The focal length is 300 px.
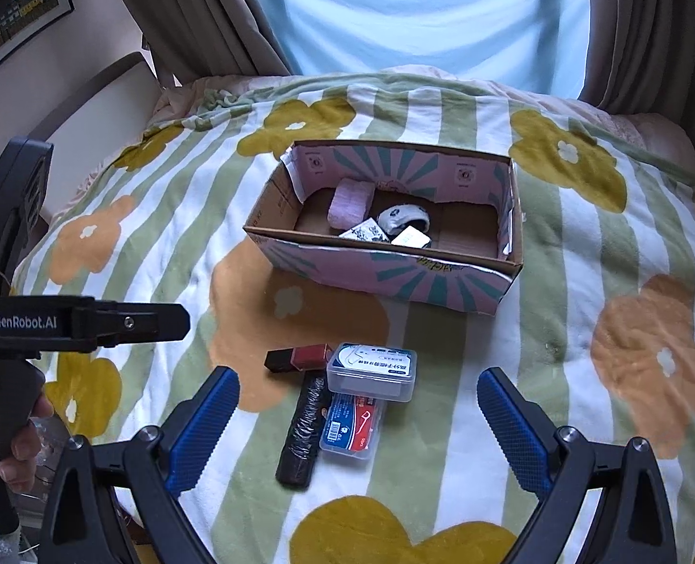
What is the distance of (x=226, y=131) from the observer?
0.687m

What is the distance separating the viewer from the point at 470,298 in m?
0.318

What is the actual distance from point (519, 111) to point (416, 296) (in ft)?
1.603

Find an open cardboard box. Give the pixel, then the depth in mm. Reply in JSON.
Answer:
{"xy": [384, 277], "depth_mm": 341}

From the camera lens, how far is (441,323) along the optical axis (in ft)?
1.107

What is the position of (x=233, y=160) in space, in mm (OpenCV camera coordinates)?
(-239, -253, 553)

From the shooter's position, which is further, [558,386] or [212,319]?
[212,319]

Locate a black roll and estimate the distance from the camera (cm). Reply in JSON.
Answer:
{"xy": [305, 433], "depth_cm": 27.7}

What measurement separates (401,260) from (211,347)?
26.7 centimetres

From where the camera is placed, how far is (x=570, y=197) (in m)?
0.349

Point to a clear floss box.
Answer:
(371, 370)

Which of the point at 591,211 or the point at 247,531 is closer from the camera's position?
the point at 247,531

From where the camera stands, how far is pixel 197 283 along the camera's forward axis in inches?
16.74

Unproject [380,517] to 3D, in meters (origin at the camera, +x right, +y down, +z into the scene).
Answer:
(0.030, 0.224, 0.217)

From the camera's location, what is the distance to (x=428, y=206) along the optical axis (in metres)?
0.421

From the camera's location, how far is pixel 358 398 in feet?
0.953

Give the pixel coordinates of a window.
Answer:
(403, 15)

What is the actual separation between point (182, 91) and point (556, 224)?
1215 millimetres

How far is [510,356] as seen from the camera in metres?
0.301

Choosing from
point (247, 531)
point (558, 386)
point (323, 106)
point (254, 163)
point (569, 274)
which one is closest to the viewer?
point (247, 531)

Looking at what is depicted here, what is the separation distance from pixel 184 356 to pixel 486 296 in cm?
39.2
